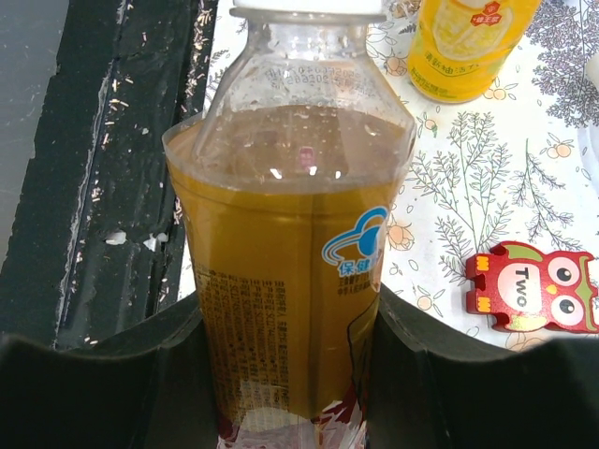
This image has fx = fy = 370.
Tell me how far into the scene the point at x=137, y=320 sits, measured from the camera.
[1] 25.9 cm
[2] 7.9 cm
[3] 14.3 cm
-> [1]
Tell me how far into the scene the point at x=156, y=390 sits, measured from the camera.
[1] 9.2 cm
[2] 6.0 cm
-> [2]
Tell me how far into the scene the brown bottle at x=281, y=234 sits, measured from the camera.
[1] 13.6 cm
[2] 3.6 cm
[3] 7.0 cm
-> [3]
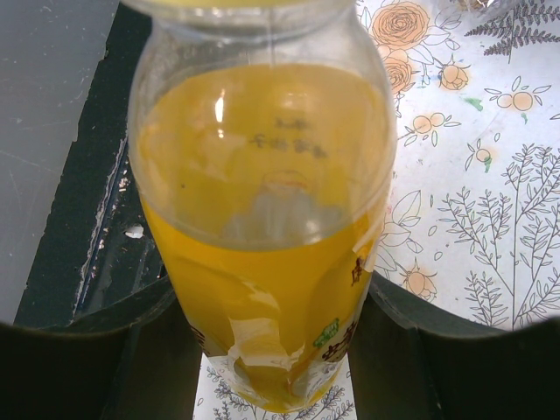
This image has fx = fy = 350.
Tell me how far into the scene the point at x=389, y=358 sits, measured from the camera.
[1] 2.7 cm
[2] 4.6 cm
[3] 13.9 cm
[4] 8.0 cm
-> [4]
Tell me how far into the scene the point at x=174, y=361 sits, measured from the camera.
[1] 9.2 cm
[2] 6.0 cm
[3] 2.6 cm
[4] 3.9 cm
-> [1]
Tell me how far into the scene the point at x=426, y=22 sits, measured from the camera.
[1] 43.8 cm
[2] 24.1 cm
-> [2]
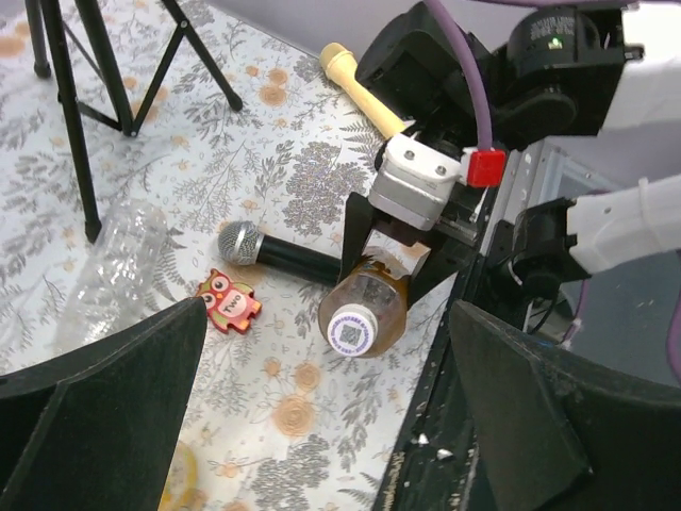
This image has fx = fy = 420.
Tell me how far into the scene the point at x=125, y=379 sits, measured from the camera.
[1] 26.3 cm
[2] 15.6 cm
[3] 44.4 cm
[4] 9.3 cm
-> [4]
Tell me how far into the scene the cap at x=353, y=331 sits, measured from the camera.
[1] 13.6 cm
[2] 25.8 cm
[3] 49.1 cm
[4] 93.5 cm
-> [2]
Tell me how far into the scene the point at x=383, y=316 sits, measured from the camera.
[1] 302.6 cm
[2] 62.7 cm
[3] 28.5 cm
[4] 137.7 cm
-> [3]
